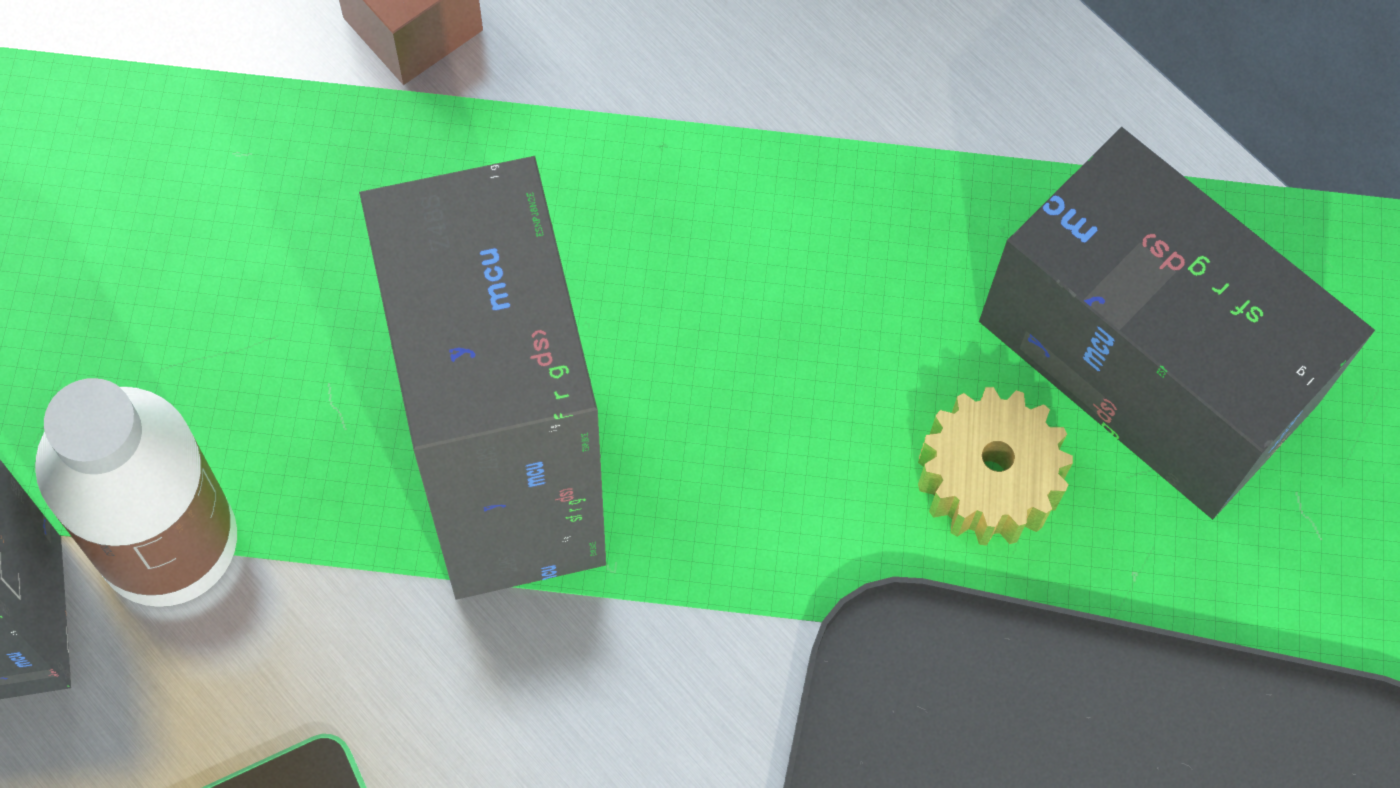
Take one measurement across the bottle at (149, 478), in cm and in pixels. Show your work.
Physical size ≈ 5.3 cm
Opposite edges: (72, 536), (196, 443)
Size in pixels = √((196 - 72)² + (536 - 443)²) = 155 px
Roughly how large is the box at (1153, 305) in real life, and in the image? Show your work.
Physical size ≈ 12.5 cm
Opposite edges: (1039, 209), (1297, 427)
Size in pixels = √((1297 - 1039)² + (427 - 209)²) = 338 px
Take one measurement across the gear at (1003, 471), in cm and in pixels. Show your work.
Physical size ≈ 5.7 cm
Opposite edges: (929, 434), (1059, 499)
Size in pixels = √((1059 - 929)² + (499 - 434)²) = 145 px
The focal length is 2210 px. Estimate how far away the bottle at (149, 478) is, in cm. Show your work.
Depth = focal length × physical size / size in pixels = 2210 × 5.3 / 155 = 75.6 cm
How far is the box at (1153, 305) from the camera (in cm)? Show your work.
Depth = focal length × physical size / size in pixels = 2210 × 12.5 / 338 = 81.7 cm
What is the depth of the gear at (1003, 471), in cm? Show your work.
Depth = focal length × physical size / size in pixels = 2210 × 5.7 / 145 = 86.9 cm
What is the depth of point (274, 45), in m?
0.95
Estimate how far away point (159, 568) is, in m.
0.81
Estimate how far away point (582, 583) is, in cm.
85.8
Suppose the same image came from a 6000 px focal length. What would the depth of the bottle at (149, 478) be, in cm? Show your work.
Depth = focal length × physical size / size in pixels = 6000 × 5.3 / 155 = 205.2 cm
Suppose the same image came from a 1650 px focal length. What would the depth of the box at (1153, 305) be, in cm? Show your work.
Depth = focal length × physical size / size in pixels = 1650 × 12.5 / 338 = 61.0 cm
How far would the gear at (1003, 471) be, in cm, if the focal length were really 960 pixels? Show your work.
Depth = focal length × physical size / size in pixels = 960 × 5.7 / 145 = 37.7 cm
